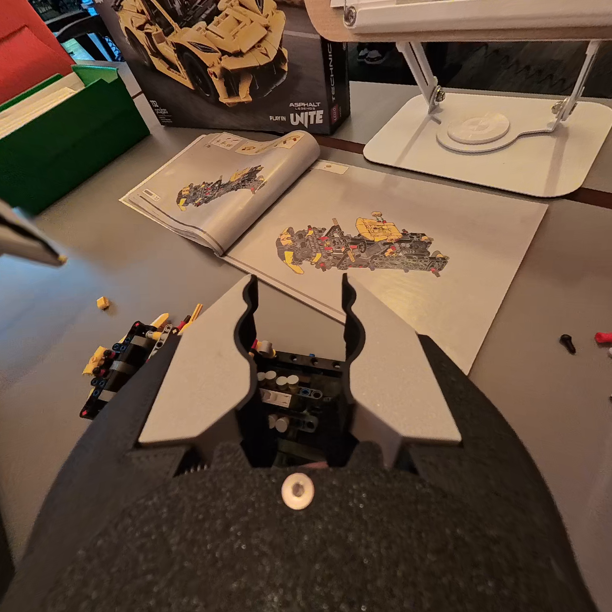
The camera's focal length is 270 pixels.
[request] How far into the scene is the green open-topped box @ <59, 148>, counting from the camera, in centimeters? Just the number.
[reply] 44.2
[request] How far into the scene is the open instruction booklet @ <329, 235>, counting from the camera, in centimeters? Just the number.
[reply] 28.7
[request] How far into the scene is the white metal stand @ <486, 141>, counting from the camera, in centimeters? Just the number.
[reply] 29.9
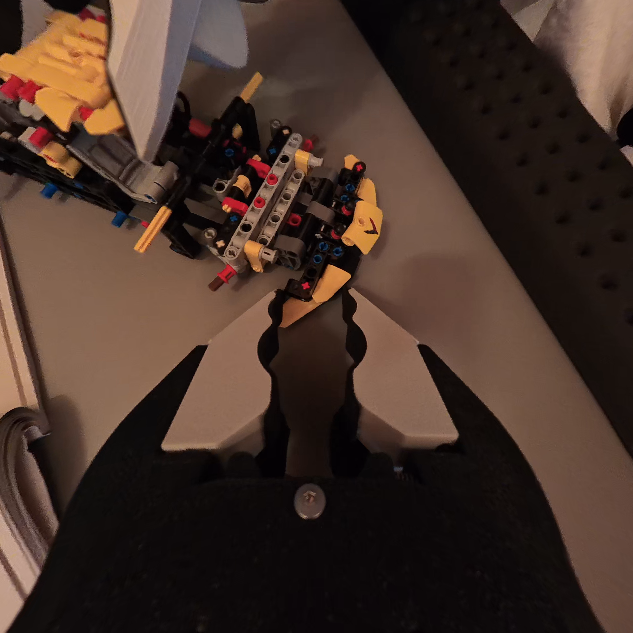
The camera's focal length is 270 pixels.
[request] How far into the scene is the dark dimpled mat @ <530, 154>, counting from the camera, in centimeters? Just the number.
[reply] 16.5
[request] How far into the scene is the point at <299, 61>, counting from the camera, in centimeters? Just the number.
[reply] 20.3
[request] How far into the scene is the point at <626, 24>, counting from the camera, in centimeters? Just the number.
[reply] 17.4
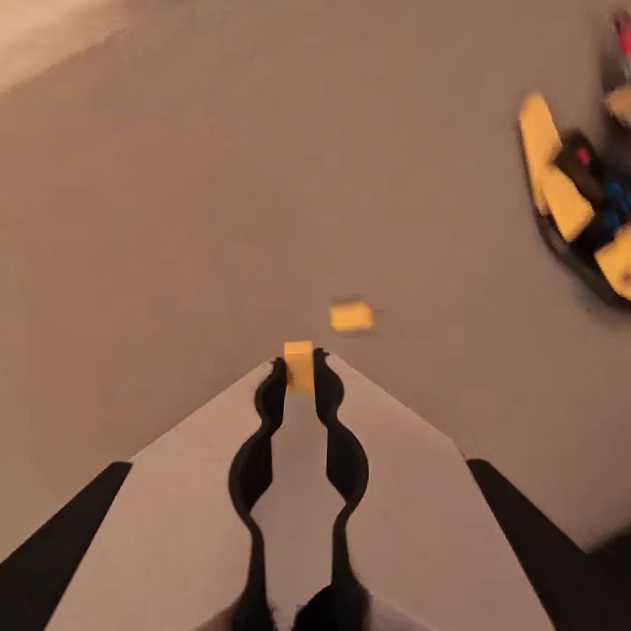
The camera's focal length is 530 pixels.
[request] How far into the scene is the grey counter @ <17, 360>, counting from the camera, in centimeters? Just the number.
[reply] 18.3
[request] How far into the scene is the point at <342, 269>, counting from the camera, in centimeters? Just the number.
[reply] 20.5
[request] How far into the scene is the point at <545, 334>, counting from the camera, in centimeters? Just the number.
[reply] 22.3
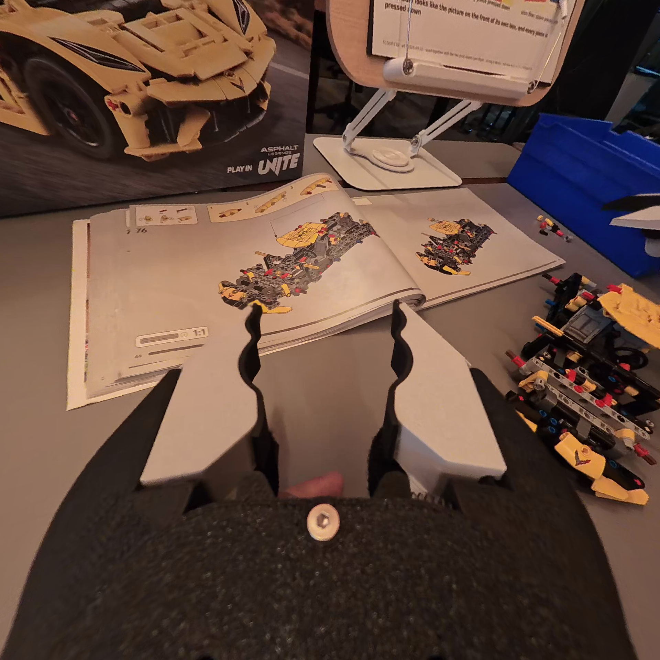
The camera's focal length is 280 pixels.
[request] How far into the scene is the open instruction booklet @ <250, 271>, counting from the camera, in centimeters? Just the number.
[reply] 25.5
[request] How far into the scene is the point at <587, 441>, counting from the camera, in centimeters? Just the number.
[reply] 18.7
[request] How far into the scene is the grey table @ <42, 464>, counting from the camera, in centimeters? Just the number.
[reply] 14.6
